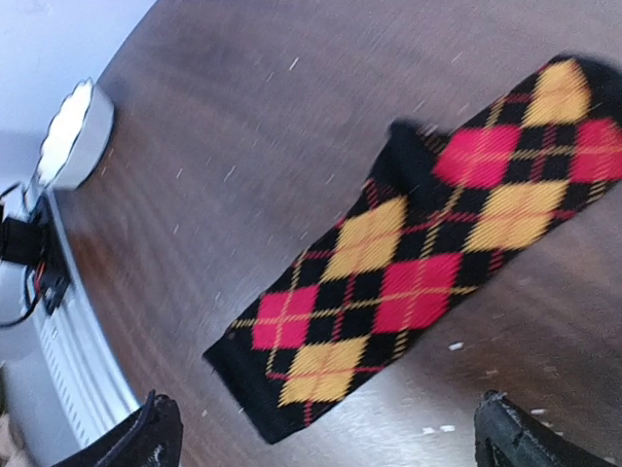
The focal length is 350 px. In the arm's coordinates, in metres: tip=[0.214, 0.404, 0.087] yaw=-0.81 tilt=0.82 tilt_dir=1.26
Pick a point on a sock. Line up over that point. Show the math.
Sock: pixel (429, 266)
Spot straight below the gripper: (399, 380)
Error right in the picture ~ 0.019 m
Error up in the picture ~ 0.055 m
Picture right, in the arm's axes = (cos(yaw), sin(yaw)) = (cos(-0.81), sin(-0.81)) = (0.689, -0.724)
Picture up, in the arm's axes = (-sin(yaw), cos(yaw)) = (0.724, 0.689)
Move = error right * picture right + error up * picture up = 0.019 * (0.689, -0.724) + 0.055 * (0.724, 0.689) = (0.053, 0.024) m
New position = tip + move = (0.214, 0.404) + (0.053, 0.024) = (0.267, 0.428) m
Length of the move = sqrt(0.053**2 + 0.024**2) = 0.058 m
Lined up to begin with (within 0.02 m)? 0.058 >= 0.02, so no
